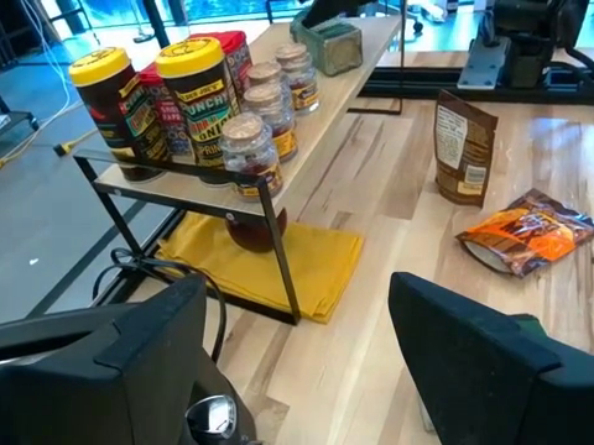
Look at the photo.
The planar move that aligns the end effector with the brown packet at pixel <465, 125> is 20 centimeters to the right and 1 centimeter up.
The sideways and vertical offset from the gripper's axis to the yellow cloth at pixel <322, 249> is 7 centimeters to the right and 12 centimeters down.
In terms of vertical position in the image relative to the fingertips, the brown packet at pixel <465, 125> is further up.
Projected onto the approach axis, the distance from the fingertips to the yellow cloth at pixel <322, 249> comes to 32 centimeters.
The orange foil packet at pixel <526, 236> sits 38 centimeters from the gripper's fingertips.
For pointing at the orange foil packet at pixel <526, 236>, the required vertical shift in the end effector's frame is down.
